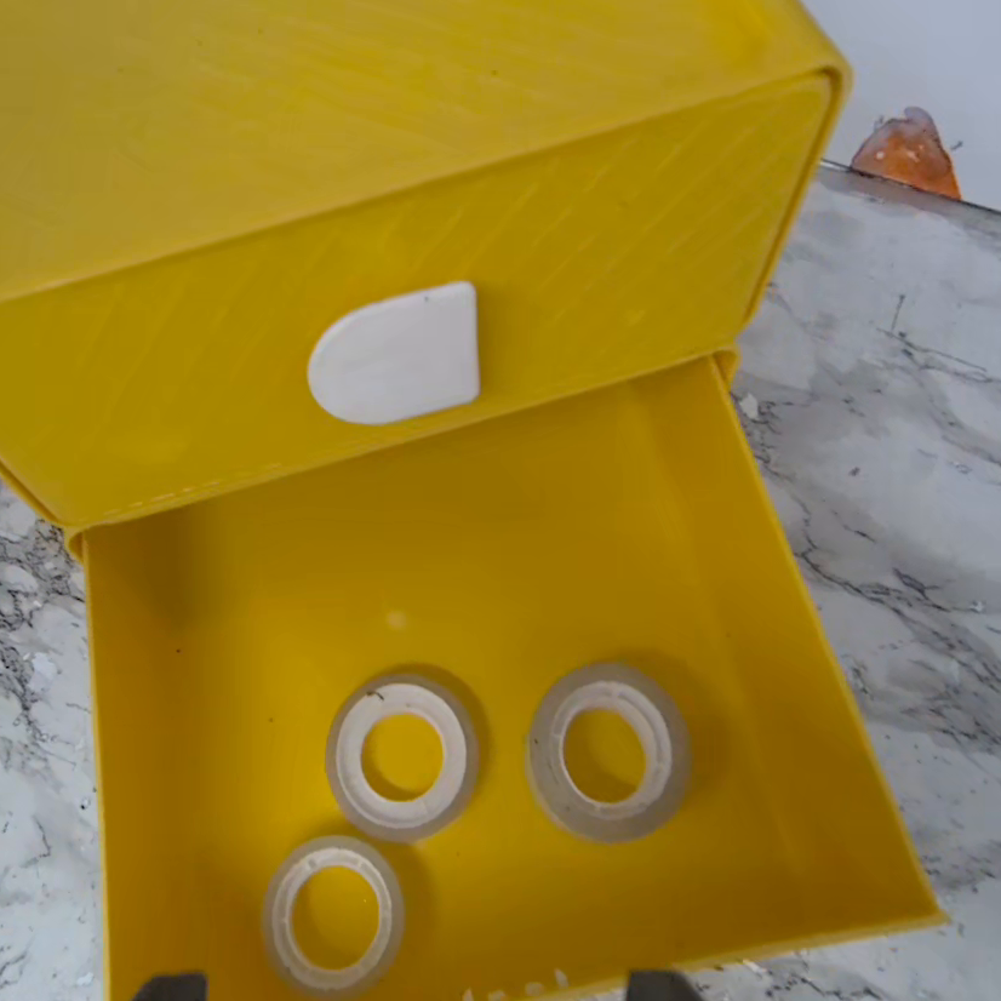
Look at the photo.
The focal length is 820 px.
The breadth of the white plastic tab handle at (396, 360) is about 37 millimeters.
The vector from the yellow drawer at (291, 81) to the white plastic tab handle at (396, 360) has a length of 55 millimeters.
